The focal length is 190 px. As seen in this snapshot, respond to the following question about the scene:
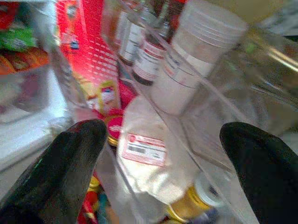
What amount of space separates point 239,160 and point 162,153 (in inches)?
7.39

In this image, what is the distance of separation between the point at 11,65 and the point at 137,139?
0.491 metres

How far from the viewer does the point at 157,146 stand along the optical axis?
27.1 cm

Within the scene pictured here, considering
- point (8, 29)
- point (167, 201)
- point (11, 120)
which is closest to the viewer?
point (167, 201)

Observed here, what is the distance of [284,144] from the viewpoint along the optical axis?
70 millimetres

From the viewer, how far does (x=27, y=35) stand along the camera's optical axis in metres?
0.514

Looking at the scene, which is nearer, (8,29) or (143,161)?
(143,161)

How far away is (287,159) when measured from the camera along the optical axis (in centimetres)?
6.2

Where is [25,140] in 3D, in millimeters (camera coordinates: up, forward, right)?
(-111, 689, -455)

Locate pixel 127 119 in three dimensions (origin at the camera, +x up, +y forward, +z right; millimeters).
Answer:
(-15, 296, -32)

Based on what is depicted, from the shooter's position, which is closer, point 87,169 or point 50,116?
point 87,169

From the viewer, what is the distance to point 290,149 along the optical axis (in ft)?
0.219

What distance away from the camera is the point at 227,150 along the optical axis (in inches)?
3.71

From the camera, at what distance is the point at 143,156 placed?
269 millimetres

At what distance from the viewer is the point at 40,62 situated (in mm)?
593

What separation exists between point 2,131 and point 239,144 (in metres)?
0.825

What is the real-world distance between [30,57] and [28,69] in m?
0.037
